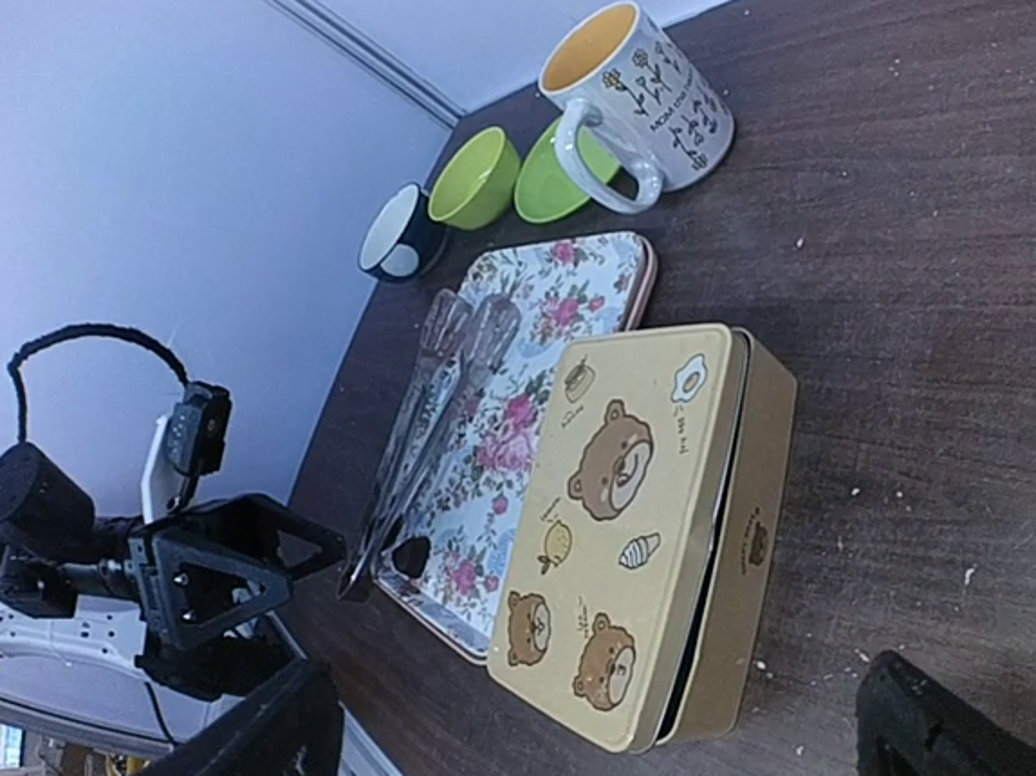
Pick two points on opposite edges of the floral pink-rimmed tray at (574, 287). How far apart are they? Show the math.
Physical size ≈ 30.3 cm
Edges: (409, 611), (579, 238)
Size in pixels = √((579 − 409)² + (611 − 238)²) = 410 px
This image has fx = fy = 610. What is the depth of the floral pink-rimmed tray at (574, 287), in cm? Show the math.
Distance = focal length × physical size / size in pixels = 610 × 30.3 / 410 = 45.1 cm
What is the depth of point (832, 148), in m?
0.347
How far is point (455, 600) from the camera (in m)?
0.400
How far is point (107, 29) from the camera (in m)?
0.530
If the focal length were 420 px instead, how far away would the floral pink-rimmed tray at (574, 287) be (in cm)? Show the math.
Distance = focal length × physical size / size in pixels = 420 × 30.3 / 410 = 31.0 cm
